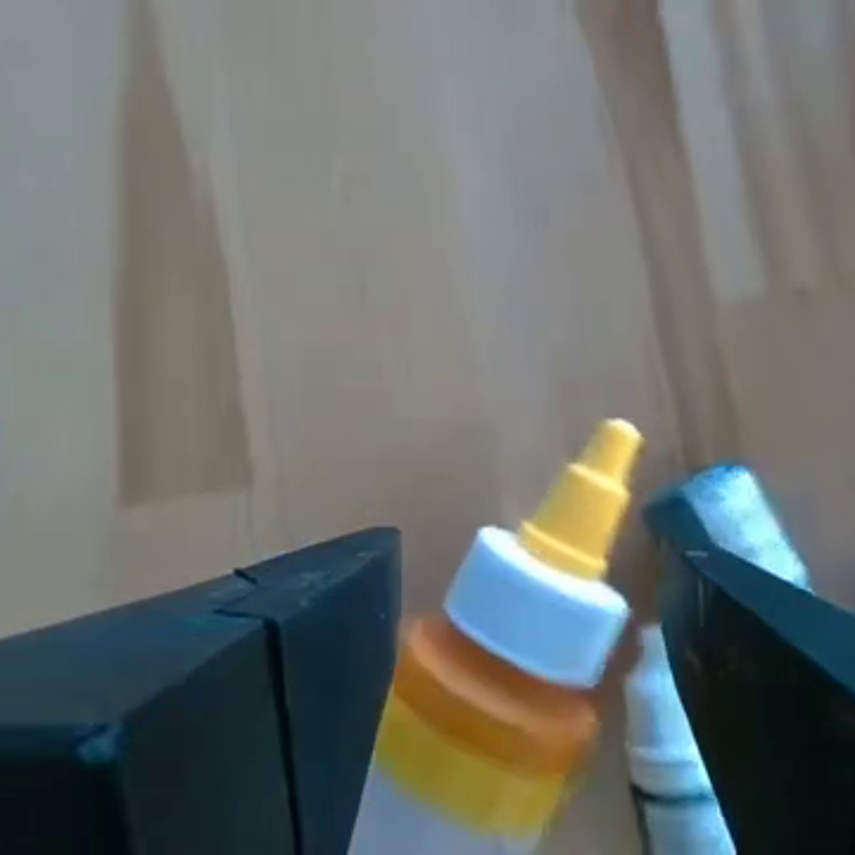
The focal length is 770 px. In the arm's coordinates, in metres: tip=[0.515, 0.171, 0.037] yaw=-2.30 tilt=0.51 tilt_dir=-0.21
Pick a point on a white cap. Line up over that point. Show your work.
White cap: at (542, 616)
Going straight down, the gripper lands at: (546, 557)
Error right in the picture ≈ 0.000 m
Error up in the picture ≈ -0.008 m
Picture right, in the arm's axes = (cos(yaw), sin(yaw)) = (cos(-2.30), sin(-2.30)) = (-0.666, -0.746)
Picture up, in the arm's axes = (-sin(yaw), cos(yaw)) = (0.746, -0.666)
Move = error right × picture right + error up × picture up = 0.000 × (-0.666, -0.746) + (-0.008) × (0.746, -0.666) = (-0.006, 0.005) m
Goal = tip + move = (0.515, 0.171) + (-0.006, 0.005) = (0.509, 0.176) m
Distance to move = √((-0.006)² + 0.005²) = 0.008 m
Lined up before the move (within 0.02 m)? 0.008 < 0.02, so yes
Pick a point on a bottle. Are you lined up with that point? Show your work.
Bottle: at (490, 716)
Going straight down, the gripper lands at: (546, 557)
Error right in the picture ≈ -0.008 m
Error up in the picture ≈ -0.023 m
Picture right, in the arm's axes = (cos(yaw), sin(yaw)) = (cos(-2.30), sin(-2.30)) = (-0.666, -0.746)
Picture up, in the arm's axes = (-sin(yaw), cos(yaw)) = (0.746, -0.666)
Move = error right × picture right + error up × picture up = -0.008 × (-0.666, -0.746) + (-0.023) × (0.746, -0.666) = (-0.012, 0.021) m
Goal = tip + move = (0.515, 0.171) + (-0.012, 0.021) = (0.503, 0.192) m
Distance to move = √((-0.012)² + 0.021²) = 0.024 m
Lined up (within 0.02 m)? 0.024 ≥ 0.02, so no
